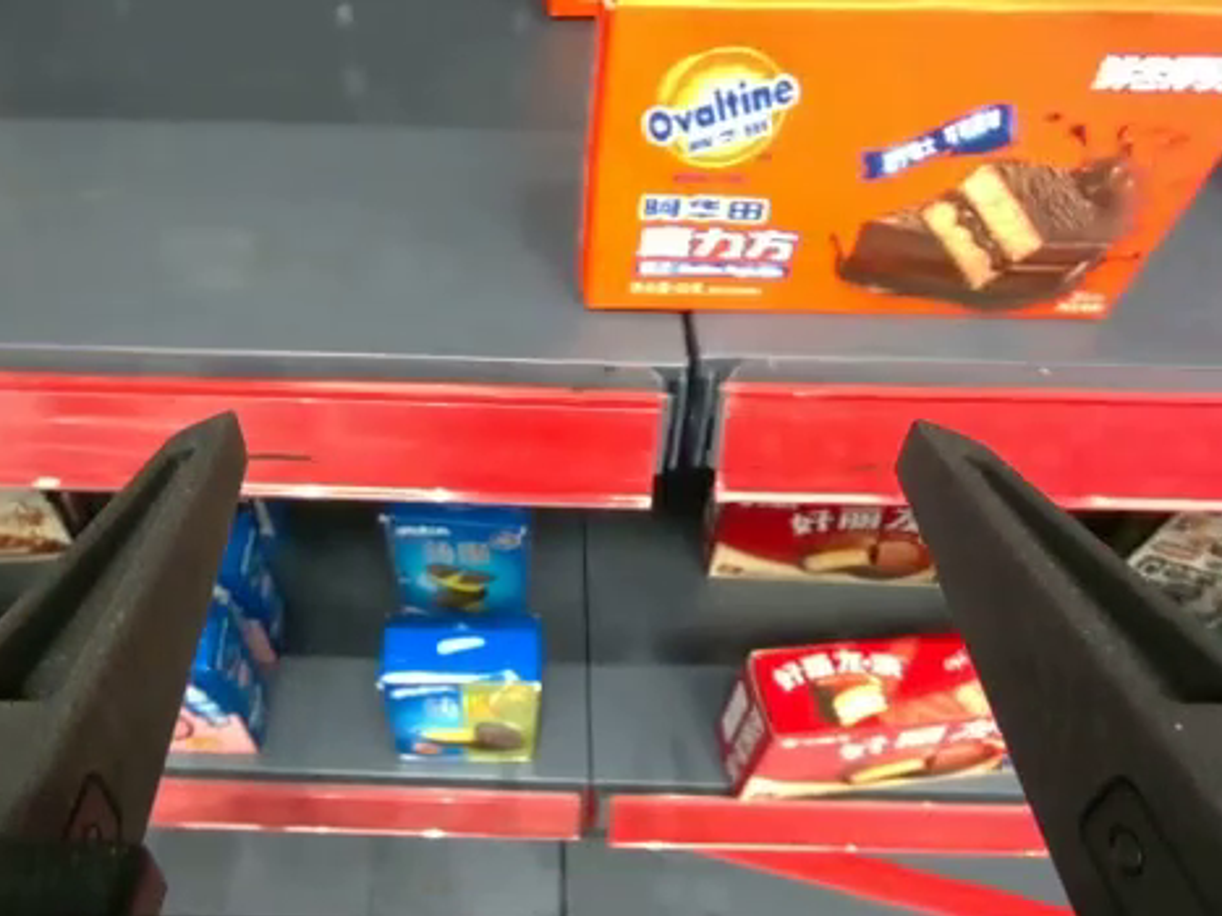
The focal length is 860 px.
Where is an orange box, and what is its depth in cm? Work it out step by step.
Position in the image: (872, 155)
Opposite edges: (590, 159), (1218, 159)
Span in the image = 1218 - 590 = 628 px
Real span ≈ 17.5 cm
Distance from the camera = focal length * real span / span in the image = 860 * 17.5 / 628 = 24.0 cm
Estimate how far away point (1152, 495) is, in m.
0.293
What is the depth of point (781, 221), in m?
0.272
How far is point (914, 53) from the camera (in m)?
0.227
